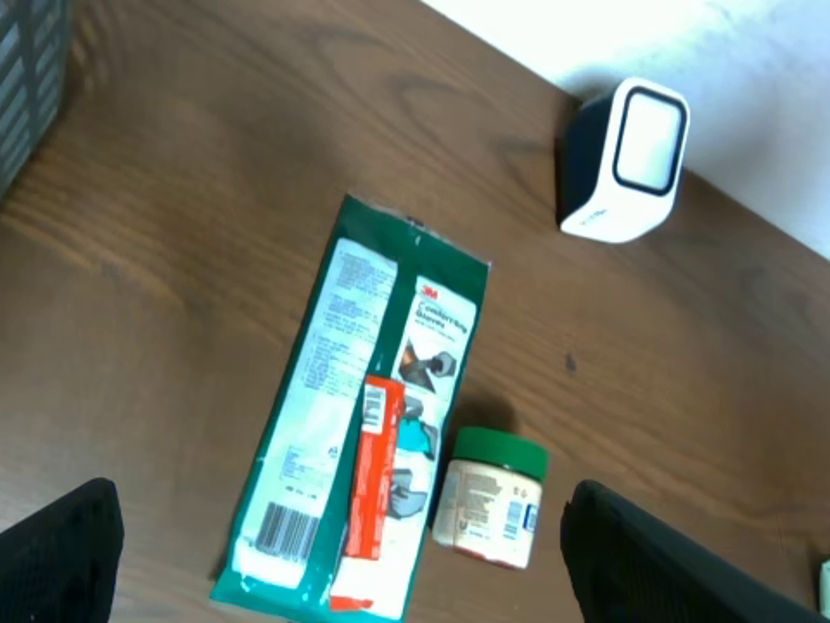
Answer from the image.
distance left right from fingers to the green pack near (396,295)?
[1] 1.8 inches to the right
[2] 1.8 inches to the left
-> 1
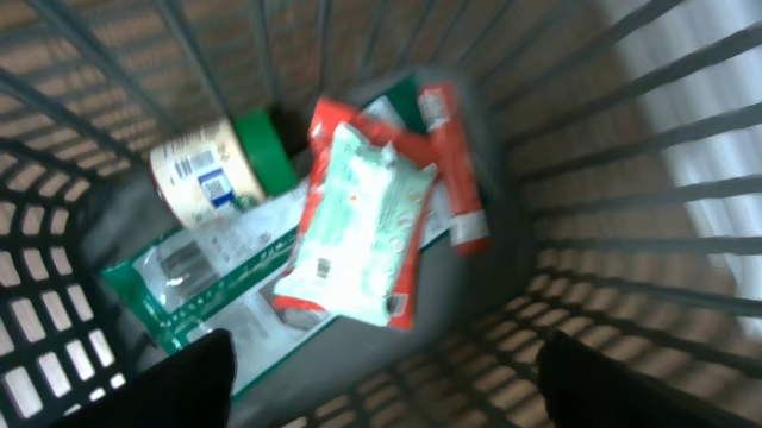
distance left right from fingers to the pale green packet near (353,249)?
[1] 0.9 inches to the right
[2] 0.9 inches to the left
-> 2
